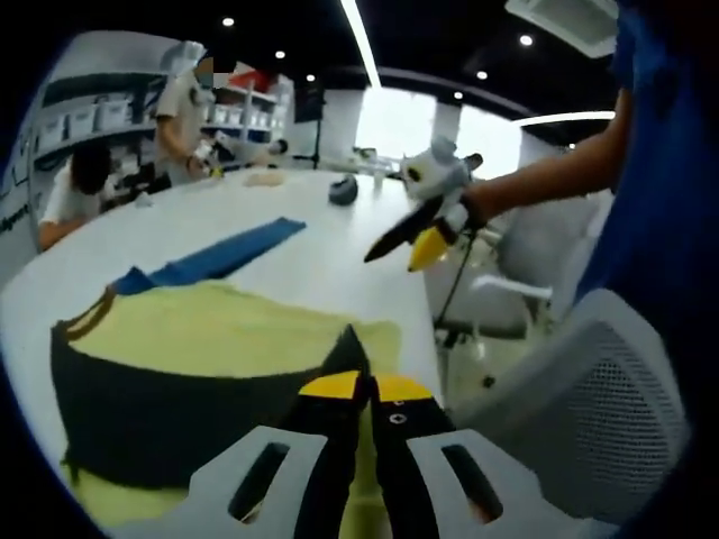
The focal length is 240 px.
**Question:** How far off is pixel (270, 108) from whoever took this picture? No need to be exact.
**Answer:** It's 130 inches away.

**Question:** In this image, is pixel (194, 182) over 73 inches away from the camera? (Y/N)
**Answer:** N.

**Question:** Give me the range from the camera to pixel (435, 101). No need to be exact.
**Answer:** Roughly 160 inches from the viewpoint.

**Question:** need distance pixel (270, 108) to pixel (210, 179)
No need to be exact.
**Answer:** About 130 inches, straight-line.

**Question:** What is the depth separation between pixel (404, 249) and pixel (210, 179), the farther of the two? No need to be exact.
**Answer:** My estimate is 24 inches.

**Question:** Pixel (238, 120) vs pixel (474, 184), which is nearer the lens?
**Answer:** The nearer one is pixel (474, 184).

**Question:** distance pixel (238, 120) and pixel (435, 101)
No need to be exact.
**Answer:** I get 156 inches.

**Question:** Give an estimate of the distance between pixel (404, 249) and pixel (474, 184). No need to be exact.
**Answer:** It's about 9 inches.

